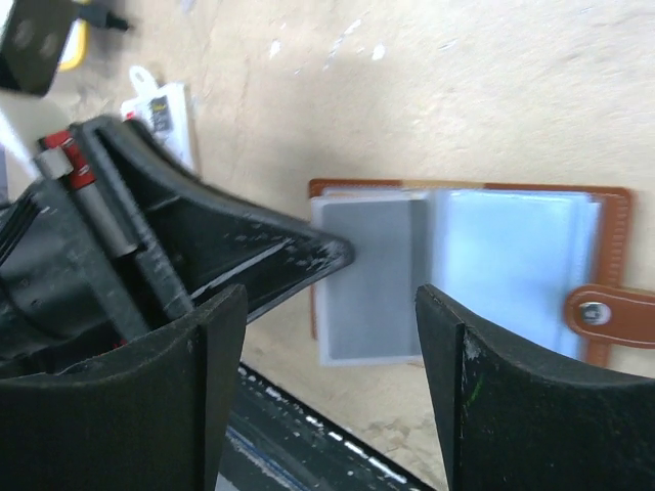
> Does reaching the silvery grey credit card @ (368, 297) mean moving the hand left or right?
From what I can see, right.
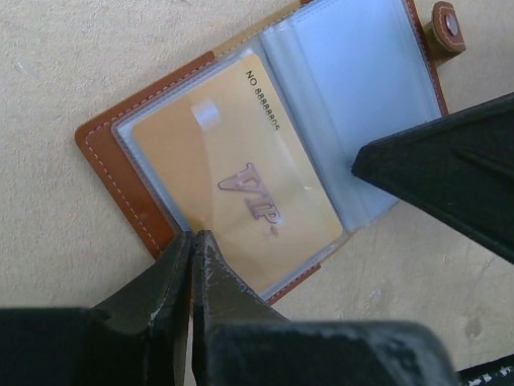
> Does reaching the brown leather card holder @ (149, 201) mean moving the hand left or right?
From what I can see, left.
